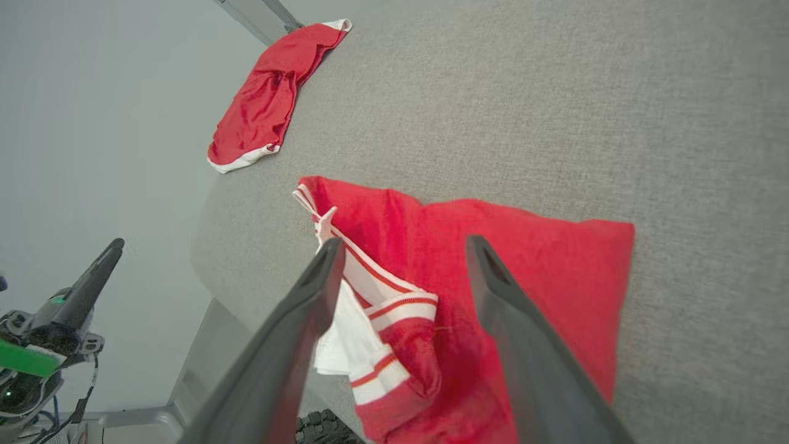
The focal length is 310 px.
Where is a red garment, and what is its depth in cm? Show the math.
Location: (253, 124)
Opposite edges: (227, 171), (316, 24)
Size in the image = √((316 - 227)² + (171 - 24)²) = 172 px
Physical size ≈ 27.5 cm
Distance from the camera = focal length · physical size / size in the image = 310 · 27.5 / 172 = 49.6 cm
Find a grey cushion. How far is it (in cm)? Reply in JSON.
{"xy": [571, 110], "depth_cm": 19.8}
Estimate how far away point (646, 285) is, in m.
0.147
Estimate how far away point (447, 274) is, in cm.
19.5
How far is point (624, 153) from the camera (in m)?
0.171
